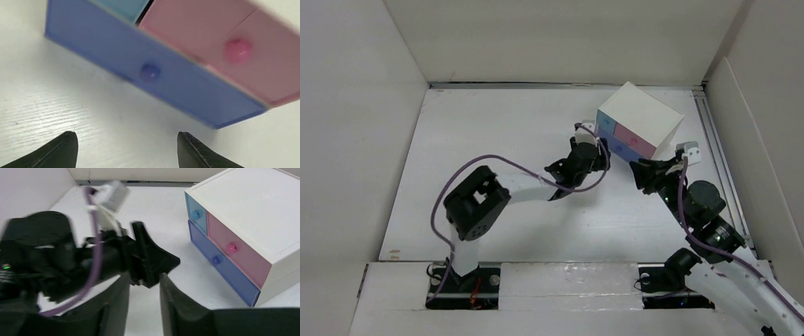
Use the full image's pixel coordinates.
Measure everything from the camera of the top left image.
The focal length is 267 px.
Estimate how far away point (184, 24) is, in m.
0.188
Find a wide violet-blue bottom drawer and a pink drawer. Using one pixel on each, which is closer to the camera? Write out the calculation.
Wide violet-blue bottom drawer: pixel (149, 70), depth ≈ 25.4 cm
Pink drawer: pixel (237, 50), depth ≈ 19.2 cm
Depths: 19.2 < 25.4
Closer to the camera: pink drawer
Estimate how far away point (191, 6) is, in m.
0.173
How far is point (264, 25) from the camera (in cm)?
16.9
